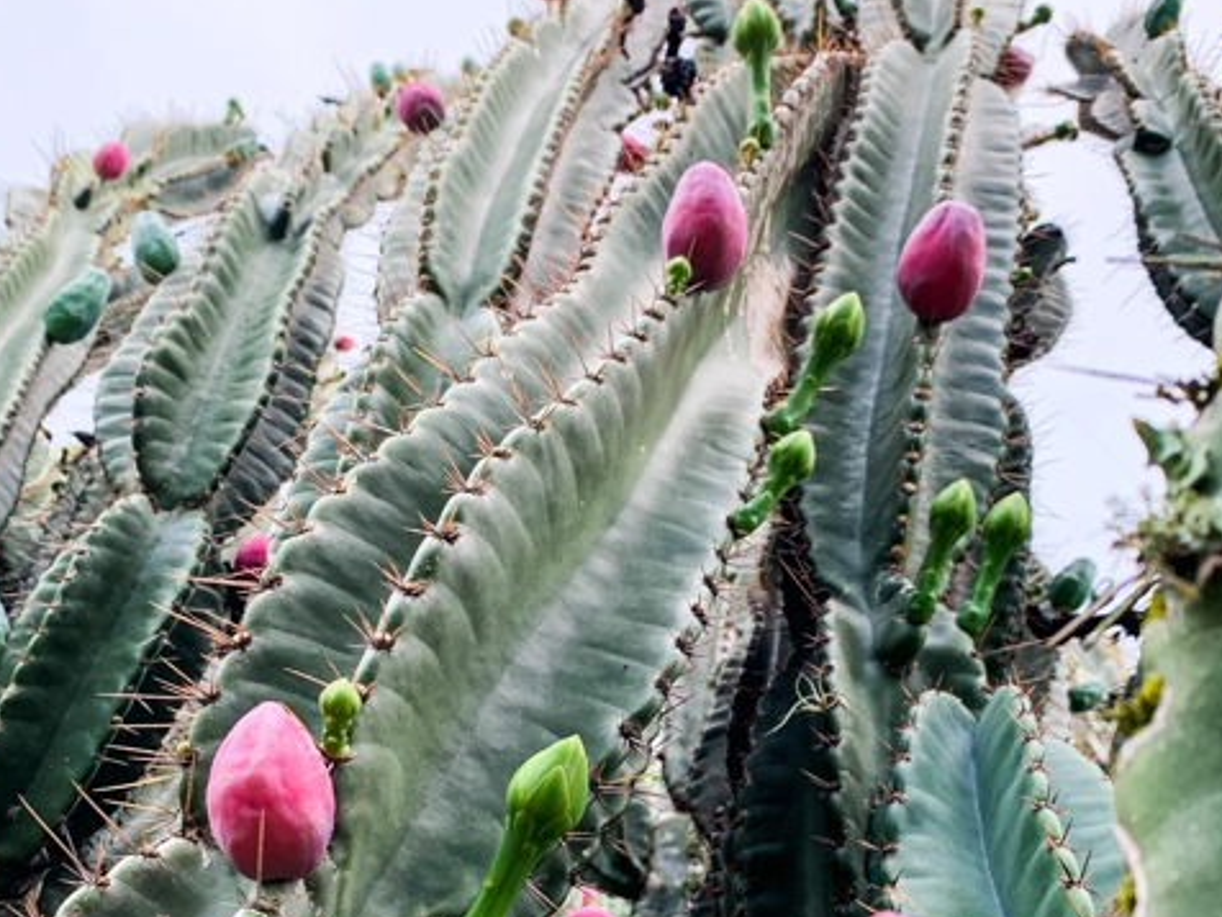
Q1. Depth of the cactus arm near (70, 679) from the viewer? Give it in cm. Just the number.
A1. 119.9

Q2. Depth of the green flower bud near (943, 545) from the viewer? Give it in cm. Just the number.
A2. 108.2

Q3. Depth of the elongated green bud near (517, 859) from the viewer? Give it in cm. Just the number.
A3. 83.1

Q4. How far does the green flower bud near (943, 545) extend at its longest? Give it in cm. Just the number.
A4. 8.2

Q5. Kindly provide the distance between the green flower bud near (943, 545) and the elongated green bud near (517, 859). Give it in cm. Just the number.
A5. 35.7

